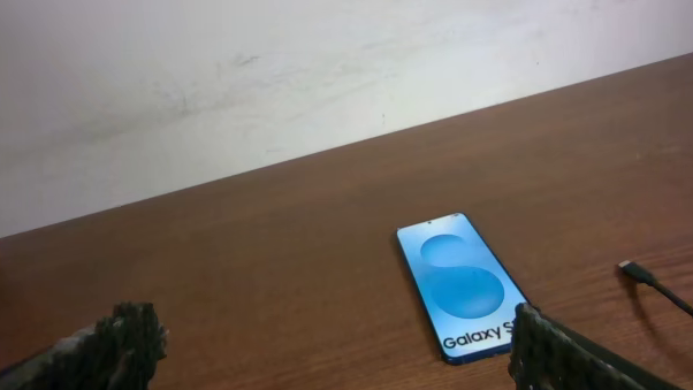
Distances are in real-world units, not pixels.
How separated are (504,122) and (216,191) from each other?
0.46 m

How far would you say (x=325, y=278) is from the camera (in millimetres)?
366

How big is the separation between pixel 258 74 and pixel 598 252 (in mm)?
484

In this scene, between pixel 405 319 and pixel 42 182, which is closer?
pixel 405 319

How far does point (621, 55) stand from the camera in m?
0.62

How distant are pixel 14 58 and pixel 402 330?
62.6 centimetres

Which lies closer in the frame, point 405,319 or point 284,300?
point 405,319

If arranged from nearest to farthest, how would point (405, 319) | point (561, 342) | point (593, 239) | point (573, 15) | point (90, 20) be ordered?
point (561, 342) → point (405, 319) → point (593, 239) → point (90, 20) → point (573, 15)

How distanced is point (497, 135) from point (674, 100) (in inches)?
9.25

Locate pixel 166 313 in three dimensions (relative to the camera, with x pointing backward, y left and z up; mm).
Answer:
(-376, 183, -121)

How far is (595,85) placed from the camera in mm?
609

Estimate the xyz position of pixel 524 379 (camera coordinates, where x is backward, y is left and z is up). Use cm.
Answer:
(-9.4, -4.5, -4.6)

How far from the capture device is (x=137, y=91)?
1.810 feet

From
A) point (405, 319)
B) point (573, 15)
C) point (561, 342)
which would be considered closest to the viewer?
point (561, 342)

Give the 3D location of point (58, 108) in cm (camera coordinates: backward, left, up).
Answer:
(-54.7, 43.0, 12.9)

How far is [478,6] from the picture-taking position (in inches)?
21.96

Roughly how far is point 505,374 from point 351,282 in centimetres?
15.2

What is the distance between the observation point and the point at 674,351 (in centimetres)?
23.6

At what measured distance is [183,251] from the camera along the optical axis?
0.47 m

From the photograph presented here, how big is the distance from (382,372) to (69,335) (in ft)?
1.09

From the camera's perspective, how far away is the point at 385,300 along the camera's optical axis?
32.5 centimetres

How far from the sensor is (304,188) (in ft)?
1.76
